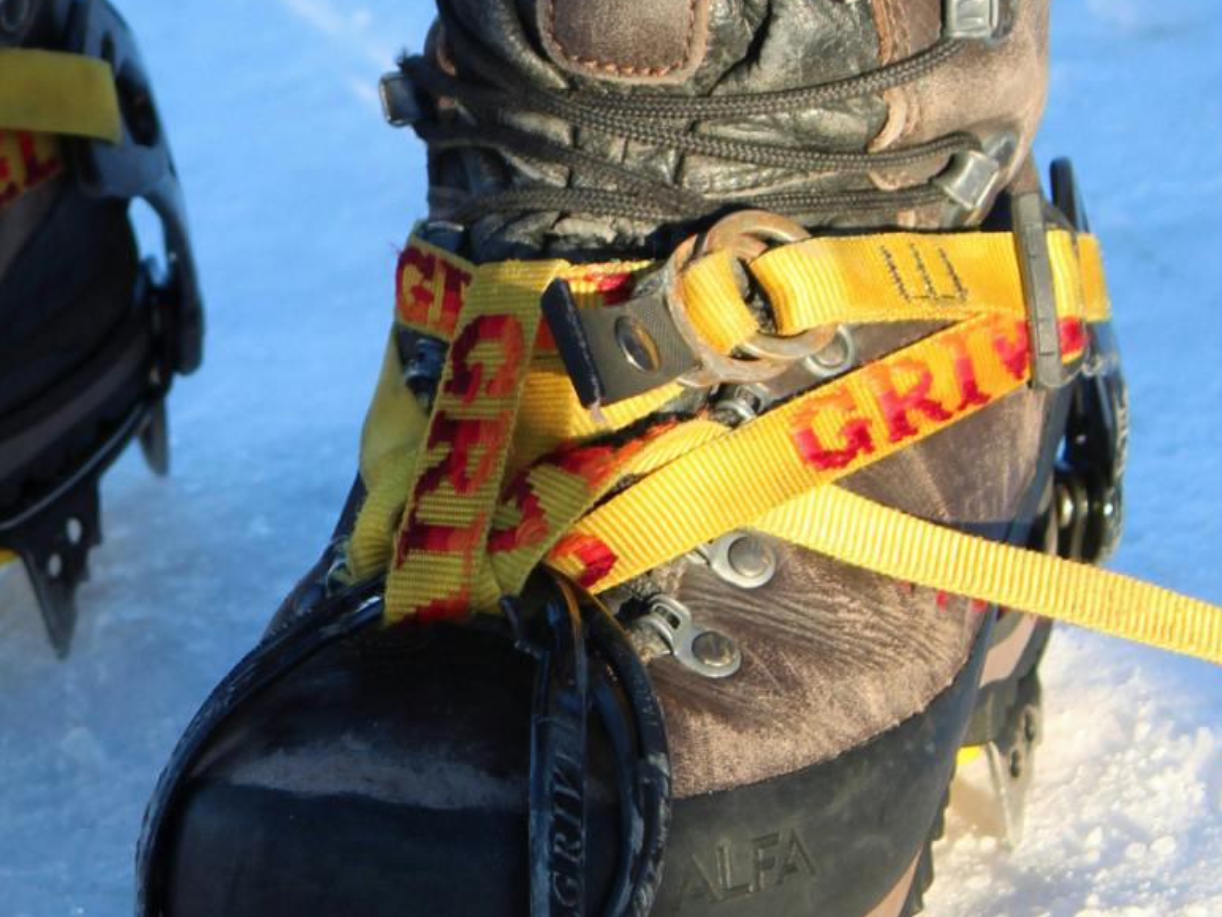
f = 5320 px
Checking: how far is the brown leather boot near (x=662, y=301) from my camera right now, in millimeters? 860mm
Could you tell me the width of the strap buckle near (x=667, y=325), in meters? 0.021m
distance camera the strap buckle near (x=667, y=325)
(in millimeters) 859mm
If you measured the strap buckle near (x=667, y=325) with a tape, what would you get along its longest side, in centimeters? 4.4cm
